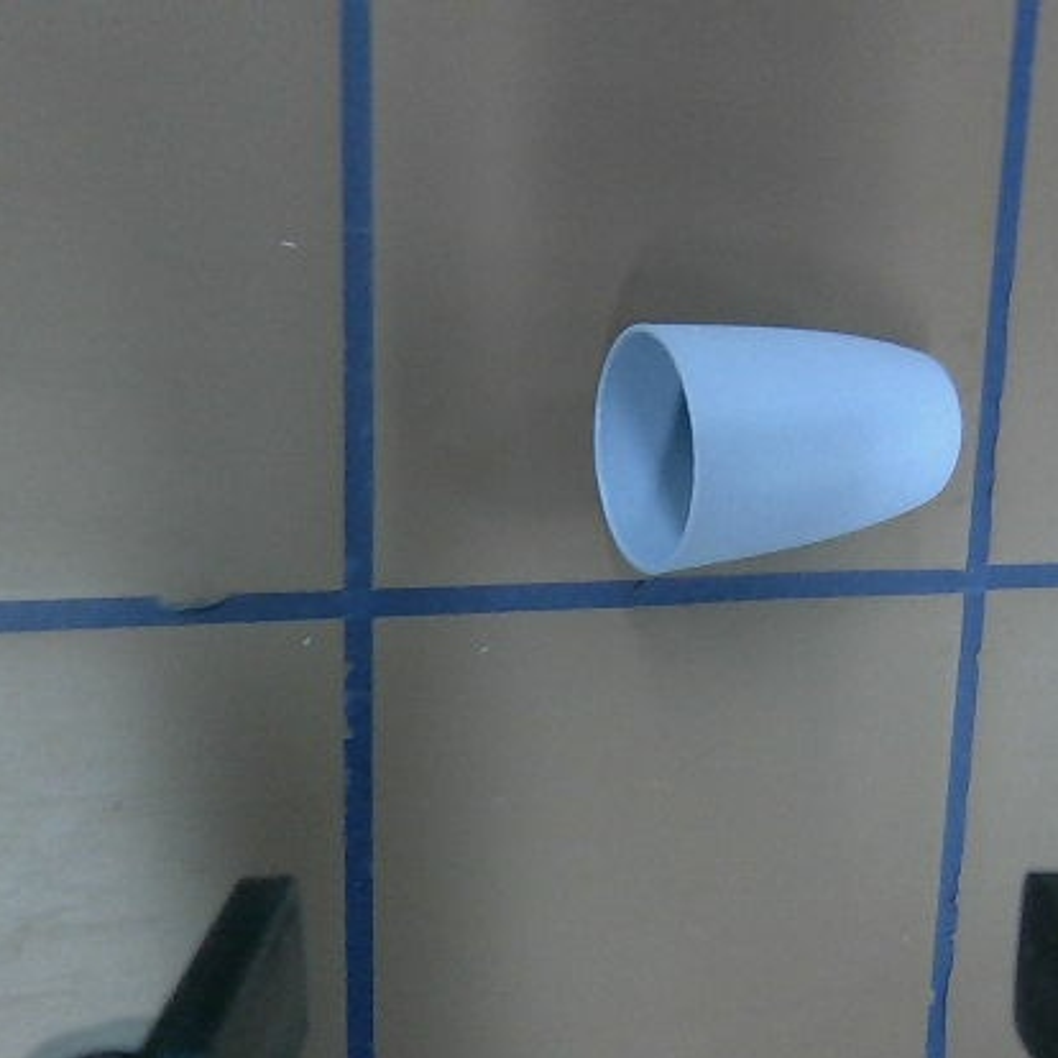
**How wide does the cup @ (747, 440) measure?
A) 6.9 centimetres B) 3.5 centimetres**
A) 6.9 centimetres

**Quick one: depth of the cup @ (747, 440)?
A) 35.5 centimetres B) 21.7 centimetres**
A) 35.5 centimetres

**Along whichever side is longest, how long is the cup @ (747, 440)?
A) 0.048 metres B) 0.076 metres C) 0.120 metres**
C) 0.120 metres

